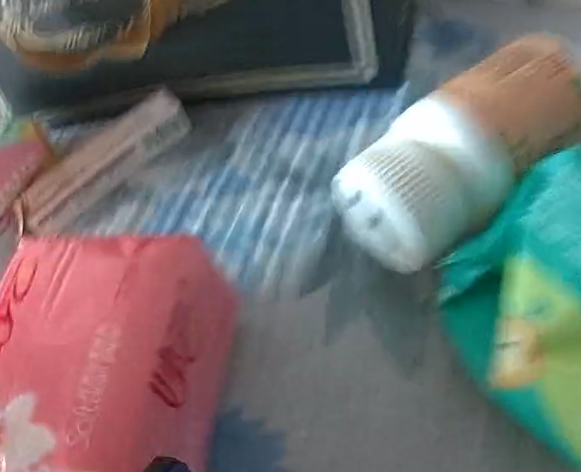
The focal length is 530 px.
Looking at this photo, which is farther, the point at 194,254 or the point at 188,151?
the point at 188,151

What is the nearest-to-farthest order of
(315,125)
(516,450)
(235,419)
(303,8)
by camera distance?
(516,450), (235,419), (303,8), (315,125)

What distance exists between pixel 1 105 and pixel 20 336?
209mm

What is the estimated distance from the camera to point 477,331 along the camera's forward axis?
0.14 m

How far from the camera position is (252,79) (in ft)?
0.83

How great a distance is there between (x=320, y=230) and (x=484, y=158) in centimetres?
7.2

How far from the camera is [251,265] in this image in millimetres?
203

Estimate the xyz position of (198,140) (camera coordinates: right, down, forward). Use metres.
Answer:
(-0.048, -0.049, 0.265)

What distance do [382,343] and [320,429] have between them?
35 mm

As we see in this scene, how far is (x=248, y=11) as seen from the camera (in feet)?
0.73

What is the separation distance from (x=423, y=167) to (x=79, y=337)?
112mm

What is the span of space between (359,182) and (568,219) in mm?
64

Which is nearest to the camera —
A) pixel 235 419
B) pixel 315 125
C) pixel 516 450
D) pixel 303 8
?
pixel 516 450

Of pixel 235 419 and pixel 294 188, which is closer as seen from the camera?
pixel 235 419

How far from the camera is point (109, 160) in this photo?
10.10 inches

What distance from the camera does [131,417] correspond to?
13.0 centimetres

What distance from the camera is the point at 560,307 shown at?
0.395 feet

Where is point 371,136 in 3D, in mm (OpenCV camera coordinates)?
(35, -45, 232)

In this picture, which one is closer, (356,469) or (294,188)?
(356,469)

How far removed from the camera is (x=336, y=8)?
217mm

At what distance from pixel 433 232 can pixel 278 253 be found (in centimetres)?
7.1

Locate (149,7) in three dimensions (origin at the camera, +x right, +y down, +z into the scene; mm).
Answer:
(-68, -104, 220)

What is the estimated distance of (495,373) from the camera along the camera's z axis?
12.4 cm
